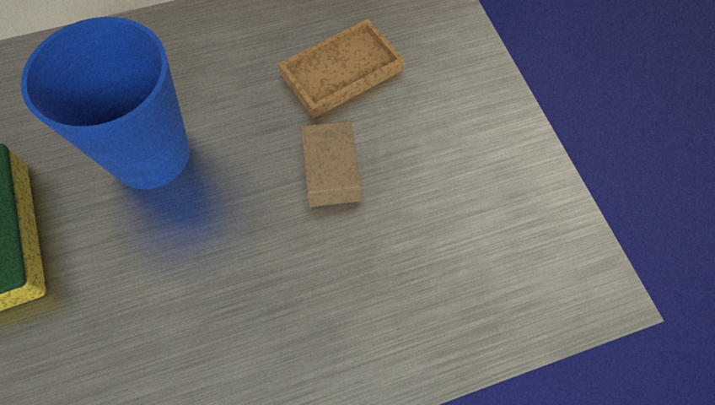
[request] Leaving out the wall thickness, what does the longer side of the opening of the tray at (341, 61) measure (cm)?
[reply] Approximately 7 cm
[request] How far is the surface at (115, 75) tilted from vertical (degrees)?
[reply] Approximately 8 deg
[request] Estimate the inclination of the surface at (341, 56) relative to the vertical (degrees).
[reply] Approximately 90 deg
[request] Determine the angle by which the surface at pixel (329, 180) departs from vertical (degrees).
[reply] Approximately 90 deg
